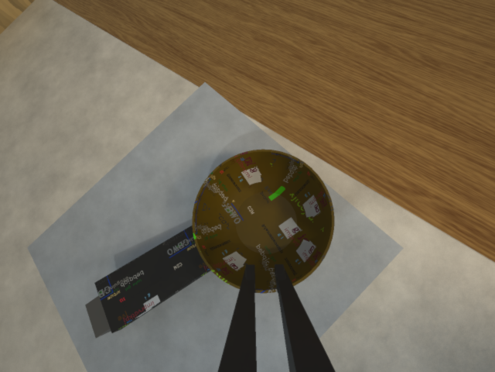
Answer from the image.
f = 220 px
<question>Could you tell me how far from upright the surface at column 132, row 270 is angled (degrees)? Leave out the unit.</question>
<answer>76</answer>
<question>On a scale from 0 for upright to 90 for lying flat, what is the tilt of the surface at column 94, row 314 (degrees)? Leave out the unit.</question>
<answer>90</answer>
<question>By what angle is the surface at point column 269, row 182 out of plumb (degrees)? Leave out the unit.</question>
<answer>45</answer>
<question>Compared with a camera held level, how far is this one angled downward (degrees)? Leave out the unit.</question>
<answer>71</answer>
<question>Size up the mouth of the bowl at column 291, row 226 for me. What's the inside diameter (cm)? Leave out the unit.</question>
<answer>15.4</answer>
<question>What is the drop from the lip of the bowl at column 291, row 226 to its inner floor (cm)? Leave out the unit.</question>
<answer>6.8</answer>
